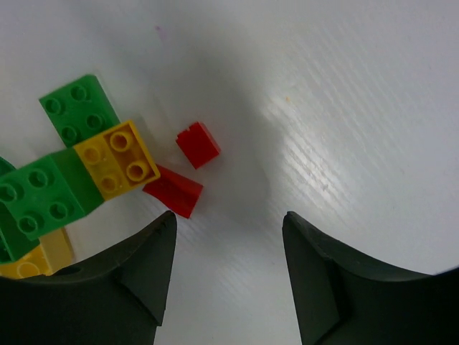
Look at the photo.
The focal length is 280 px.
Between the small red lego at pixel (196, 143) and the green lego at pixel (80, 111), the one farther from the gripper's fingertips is the green lego.
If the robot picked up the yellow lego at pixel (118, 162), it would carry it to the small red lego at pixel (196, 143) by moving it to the right in the frame.
